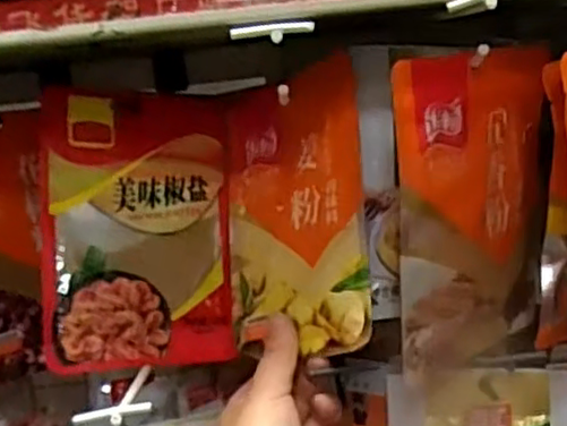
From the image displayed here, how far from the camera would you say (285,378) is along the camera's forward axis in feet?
1.42

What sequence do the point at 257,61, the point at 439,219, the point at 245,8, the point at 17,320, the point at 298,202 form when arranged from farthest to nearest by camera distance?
the point at 257,61 > the point at 17,320 > the point at 298,202 > the point at 439,219 > the point at 245,8

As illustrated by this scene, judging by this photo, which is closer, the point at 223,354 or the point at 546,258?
the point at 546,258

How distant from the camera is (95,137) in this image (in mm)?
502

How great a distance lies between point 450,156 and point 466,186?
24 millimetres

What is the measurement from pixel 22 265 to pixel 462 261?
0.30 meters

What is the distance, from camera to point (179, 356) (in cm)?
49.8

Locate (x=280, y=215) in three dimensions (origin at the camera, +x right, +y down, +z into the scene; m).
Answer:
(-0.002, 0.002, 0.486)

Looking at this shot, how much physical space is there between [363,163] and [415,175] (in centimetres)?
6.0

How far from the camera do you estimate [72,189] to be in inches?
19.29

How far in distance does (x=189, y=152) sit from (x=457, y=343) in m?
0.23

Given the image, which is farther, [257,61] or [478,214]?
[257,61]

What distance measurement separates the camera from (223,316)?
51.8cm

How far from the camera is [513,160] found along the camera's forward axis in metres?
0.45

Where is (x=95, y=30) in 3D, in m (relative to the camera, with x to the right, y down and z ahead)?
(-0.093, -0.091, 0.375)

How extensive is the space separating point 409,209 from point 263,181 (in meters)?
0.14

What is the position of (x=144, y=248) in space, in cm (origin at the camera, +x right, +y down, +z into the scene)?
(-9.4, 2.4, 50.7)

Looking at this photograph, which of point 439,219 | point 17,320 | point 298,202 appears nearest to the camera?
point 439,219

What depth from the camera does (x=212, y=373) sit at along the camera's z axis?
0.58m

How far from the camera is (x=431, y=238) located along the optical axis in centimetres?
42.1

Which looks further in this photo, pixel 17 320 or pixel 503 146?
pixel 17 320

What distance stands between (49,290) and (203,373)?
0.500 ft

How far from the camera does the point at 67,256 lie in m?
0.48
